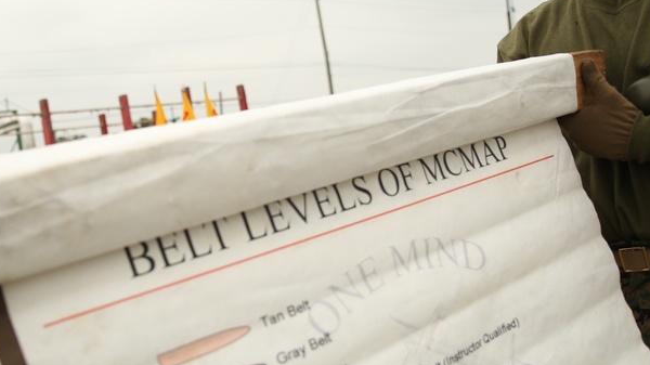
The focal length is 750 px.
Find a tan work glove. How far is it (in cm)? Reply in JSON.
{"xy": [600, 118], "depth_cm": 123.5}
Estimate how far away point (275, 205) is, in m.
1.09
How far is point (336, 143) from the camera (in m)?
1.10
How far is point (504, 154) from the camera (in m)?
1.19
